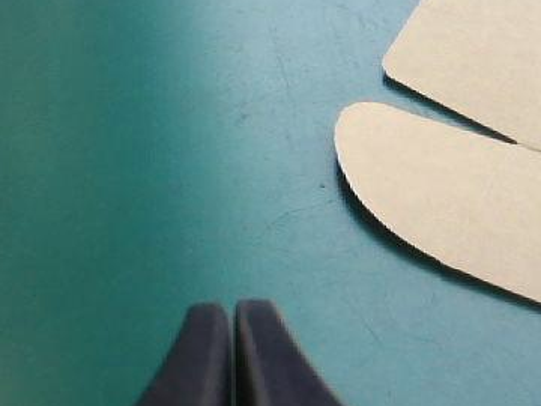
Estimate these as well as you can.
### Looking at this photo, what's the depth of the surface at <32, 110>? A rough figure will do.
Looks like 464 mm.

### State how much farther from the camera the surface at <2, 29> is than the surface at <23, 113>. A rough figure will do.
78 mm more distance.

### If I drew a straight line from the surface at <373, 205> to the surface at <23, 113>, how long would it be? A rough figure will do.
Straight line: 231 mm.

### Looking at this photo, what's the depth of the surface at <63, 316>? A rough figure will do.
I'd say 346 mm.

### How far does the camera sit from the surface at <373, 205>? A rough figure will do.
Around 383 mm.

